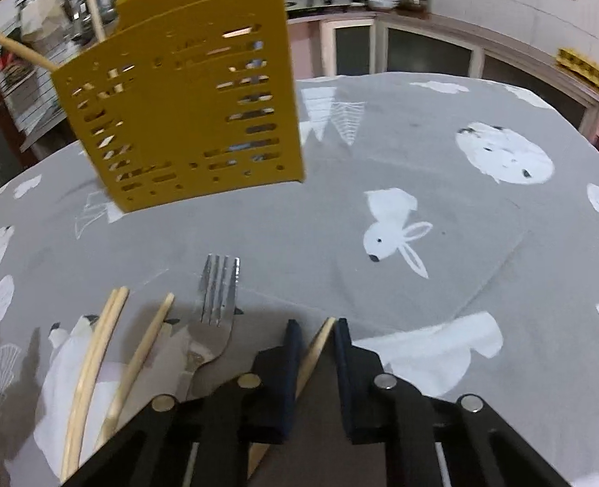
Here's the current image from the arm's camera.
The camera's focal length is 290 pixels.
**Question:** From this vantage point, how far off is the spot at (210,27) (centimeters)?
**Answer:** About 11.1 centimeters from the camera.

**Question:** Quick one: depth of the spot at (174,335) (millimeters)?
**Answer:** The camera is 131 millimeters from the spot at (174,335).

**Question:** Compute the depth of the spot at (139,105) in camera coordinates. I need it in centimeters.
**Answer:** The depth is 13.8 centimeters.

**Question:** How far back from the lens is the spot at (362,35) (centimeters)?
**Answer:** The spot at (362,35) sits about 106.2 centimeters away.

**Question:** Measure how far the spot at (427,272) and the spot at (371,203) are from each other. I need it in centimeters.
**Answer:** Best guess: 5.7 centimeters.

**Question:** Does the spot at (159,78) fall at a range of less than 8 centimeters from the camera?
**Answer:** no

